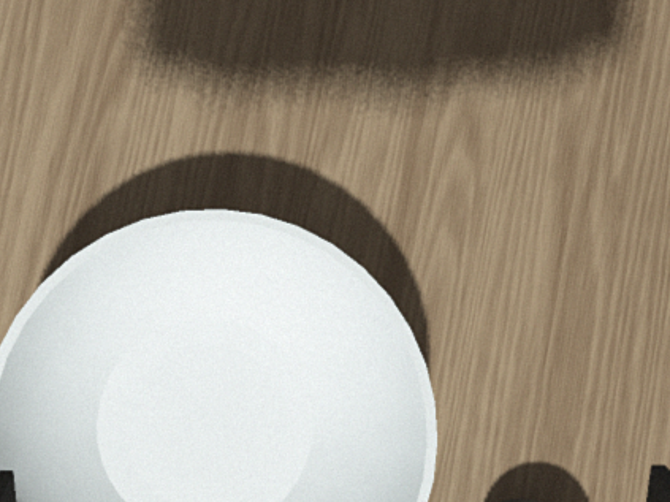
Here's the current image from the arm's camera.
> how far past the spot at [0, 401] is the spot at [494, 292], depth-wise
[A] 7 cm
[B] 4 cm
[A] 7 cm
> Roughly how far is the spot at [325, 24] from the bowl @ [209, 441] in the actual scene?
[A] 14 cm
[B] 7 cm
[A] 14 cm
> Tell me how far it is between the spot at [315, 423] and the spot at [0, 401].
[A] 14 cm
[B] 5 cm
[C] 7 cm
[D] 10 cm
[D] 10 cm
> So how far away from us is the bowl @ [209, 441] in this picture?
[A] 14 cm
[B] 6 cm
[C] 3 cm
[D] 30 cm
[D] 30 cm
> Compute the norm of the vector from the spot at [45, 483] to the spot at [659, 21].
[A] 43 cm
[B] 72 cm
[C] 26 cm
[C] 26 cm
